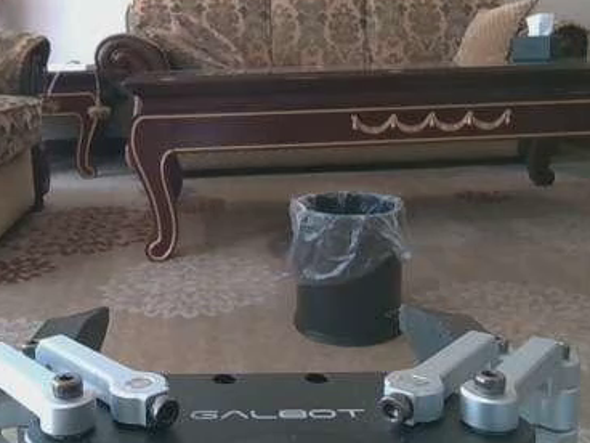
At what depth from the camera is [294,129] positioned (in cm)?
173.0

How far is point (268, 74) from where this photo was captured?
1.630 metres

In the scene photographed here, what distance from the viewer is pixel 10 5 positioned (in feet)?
11.016

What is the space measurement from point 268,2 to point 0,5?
60.11 inches

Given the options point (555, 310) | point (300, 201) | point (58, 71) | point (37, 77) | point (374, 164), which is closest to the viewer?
point (300, 201)

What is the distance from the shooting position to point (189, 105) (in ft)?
5.439

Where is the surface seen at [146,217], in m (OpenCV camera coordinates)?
(-0.527, -0.014, 2.204)

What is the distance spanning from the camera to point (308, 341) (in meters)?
1.291

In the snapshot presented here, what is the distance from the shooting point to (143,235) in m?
2.009

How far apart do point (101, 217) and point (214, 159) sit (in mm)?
646

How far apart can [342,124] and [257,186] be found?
3.358 feet

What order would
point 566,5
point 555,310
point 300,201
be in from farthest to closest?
point 566,5, point 555,310, point 300,201

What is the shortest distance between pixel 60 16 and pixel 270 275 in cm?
254.9

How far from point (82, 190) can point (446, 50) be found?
2.063 meters

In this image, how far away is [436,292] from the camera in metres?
1.535

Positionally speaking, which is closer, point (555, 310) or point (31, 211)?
point (555, 310)

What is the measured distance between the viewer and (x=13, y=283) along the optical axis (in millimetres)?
1578

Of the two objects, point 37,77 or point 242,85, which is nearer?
point 242,85

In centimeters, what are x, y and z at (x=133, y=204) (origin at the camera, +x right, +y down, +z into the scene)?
(-62.3, -6.5, 239.1)

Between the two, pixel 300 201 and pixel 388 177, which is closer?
pixel 300 201

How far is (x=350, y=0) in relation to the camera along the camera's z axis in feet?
11.227

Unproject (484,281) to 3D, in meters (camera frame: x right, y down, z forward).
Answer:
(0.456, 0.143, 1.609)

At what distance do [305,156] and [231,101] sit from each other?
3.652ft
